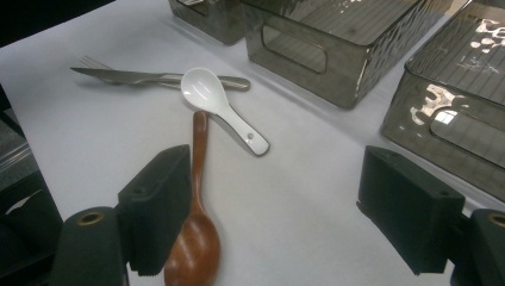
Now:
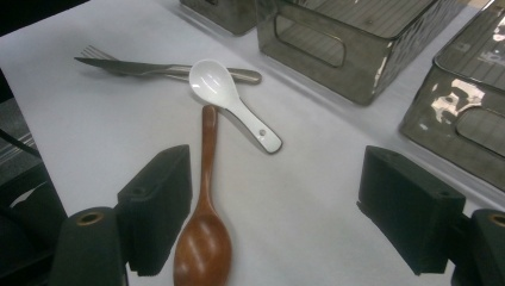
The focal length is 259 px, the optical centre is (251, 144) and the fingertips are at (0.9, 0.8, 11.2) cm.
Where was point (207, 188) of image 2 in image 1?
[198, 189]
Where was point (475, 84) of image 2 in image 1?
[446, 87]
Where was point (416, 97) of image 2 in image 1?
[392, 100]
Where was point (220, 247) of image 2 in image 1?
[210, 245]
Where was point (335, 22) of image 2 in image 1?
[316, 31]
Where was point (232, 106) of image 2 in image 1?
[222, 112]
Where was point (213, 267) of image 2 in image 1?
[203, 264]
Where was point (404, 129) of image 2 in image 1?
[385, 130]
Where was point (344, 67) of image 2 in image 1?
[327, 73]
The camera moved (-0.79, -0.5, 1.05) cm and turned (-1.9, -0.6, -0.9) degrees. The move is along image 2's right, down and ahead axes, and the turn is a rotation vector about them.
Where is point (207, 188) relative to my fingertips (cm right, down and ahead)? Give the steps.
Same point in image 1: (198, 189)
Lens distortion: small
With the camera's turn undone = (198, 189) rotated by (1.9, 0.6, 0.9) degrees = (200, 179)
Disparity in y = 179 - 188 = -9 px, too small to triangulate
Estimated depth: about 21.3 cm
Right of the camera = (x - centre x) * depth / focal length = (207 - 251) * 21.3 / 259 = -3.6 cm
Down from the camera = (y - centre y) * depth / focal length = (188 - 144) * 21.3 / 259 = 3.6 cm
Offset = (right, down, depth) - fingertips = (-3.6, 3.6, 21.3) - (0.9, 0.8, 11.2) = (-4.5, 2.8, 10.1) cm
If I closed now, would that point be between the fingertips? no
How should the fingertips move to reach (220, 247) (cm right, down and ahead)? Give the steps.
Same point in image 1: (210, 245)
Lens distortion: small
With the camera's turn undone = (210, 245) rotated by (1.9, 0.6, 0.9) degrees = (212, 234)
Disparity in y = 234 - 247 = -13 px
Pixels from centre = 234 - 144 = 90 px
Depth = (focal length * move down - pixels from centre * move ahead) / disparity = (259 * (-0.5) - 90 * 1.05) / (-13) = (-129.5 - 94.5) / (-13) = -224 / (-13) = 17.2 cm
Right of the camera = (x - centre x) * depth / focal length = (220 - 251) * 17.2 / 259 = -2.1 cm
Down from the camera = (y - centre y) * depth / focal length = (247 - 144) * 17.2 / 259 = 6.8 cm
Offset = (right, down, depth) - fingertips = (-2.1, 6.8, 17.2) - (0.9, 0.8, 11.2) = (-3.0, 6.0, 6.0) cm
If I closed now, would that point be between the fingertips? no
